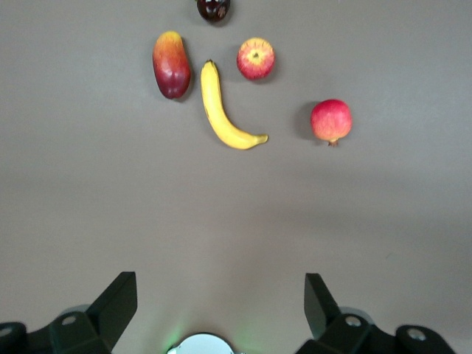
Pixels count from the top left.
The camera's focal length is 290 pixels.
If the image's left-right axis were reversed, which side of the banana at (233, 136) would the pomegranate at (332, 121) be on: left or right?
Left.
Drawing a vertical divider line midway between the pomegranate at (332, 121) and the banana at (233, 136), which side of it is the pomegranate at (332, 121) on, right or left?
Right.
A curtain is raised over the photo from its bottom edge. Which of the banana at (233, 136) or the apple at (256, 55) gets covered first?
The banana.
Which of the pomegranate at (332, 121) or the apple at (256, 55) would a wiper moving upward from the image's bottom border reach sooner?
The pomegranate.
